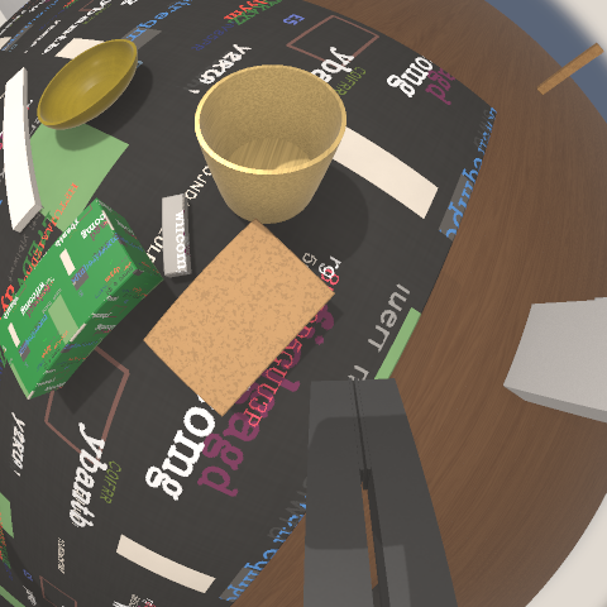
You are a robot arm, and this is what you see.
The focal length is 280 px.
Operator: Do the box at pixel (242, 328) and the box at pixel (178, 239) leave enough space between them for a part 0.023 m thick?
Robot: Nope.
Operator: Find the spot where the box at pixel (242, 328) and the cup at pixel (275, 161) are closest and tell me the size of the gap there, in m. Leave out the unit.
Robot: 0.004
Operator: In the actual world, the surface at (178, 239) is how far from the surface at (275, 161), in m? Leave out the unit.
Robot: 0.080
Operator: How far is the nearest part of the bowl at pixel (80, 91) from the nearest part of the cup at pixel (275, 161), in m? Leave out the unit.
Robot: 0.110
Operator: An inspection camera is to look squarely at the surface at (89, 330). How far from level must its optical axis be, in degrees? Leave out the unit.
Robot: 1
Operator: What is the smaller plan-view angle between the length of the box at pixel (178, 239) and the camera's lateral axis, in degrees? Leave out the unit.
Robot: 81
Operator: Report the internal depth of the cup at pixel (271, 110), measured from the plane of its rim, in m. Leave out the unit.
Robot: 0.065
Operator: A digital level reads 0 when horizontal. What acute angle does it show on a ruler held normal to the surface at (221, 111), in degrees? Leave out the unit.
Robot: 1
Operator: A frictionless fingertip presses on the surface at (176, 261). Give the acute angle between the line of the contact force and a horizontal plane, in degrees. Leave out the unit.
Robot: 90
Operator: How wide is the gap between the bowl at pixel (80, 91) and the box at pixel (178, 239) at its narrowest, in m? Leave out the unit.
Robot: 0.104
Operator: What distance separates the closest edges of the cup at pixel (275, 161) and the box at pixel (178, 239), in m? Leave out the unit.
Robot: 0.022
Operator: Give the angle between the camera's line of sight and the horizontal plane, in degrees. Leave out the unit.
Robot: 83
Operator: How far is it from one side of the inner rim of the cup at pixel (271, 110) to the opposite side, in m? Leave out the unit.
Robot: 0.065
